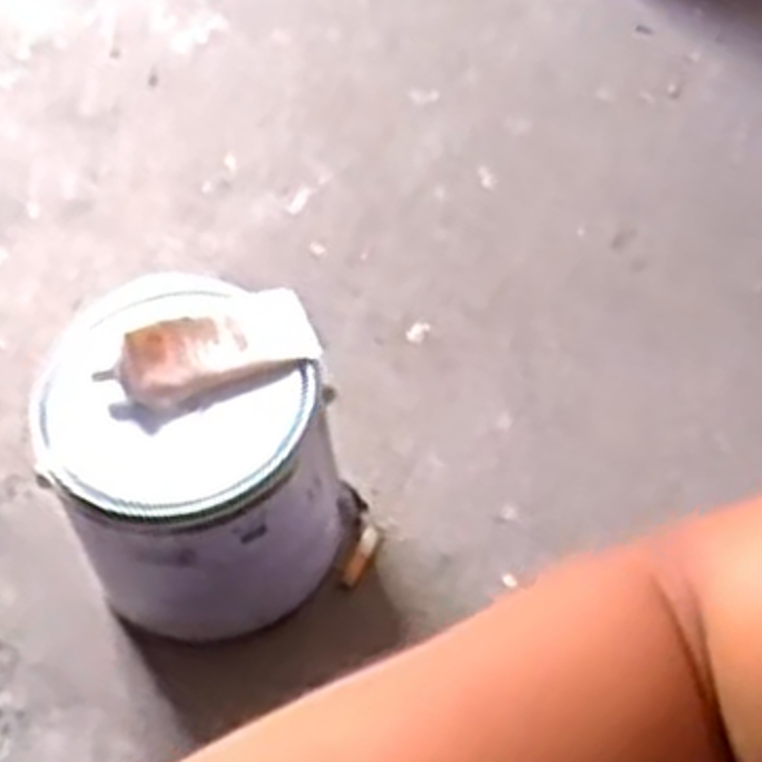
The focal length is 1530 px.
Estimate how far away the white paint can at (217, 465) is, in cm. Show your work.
Opposite edges: (182, 272), (182, 641)
Real span ≈ 21.5 cm
Apparent span = 641 - 272 = 369 px
Distance from the camera = focal length * real span / apparent span = 1530 * 21.5 / 369 = 89.1 cm
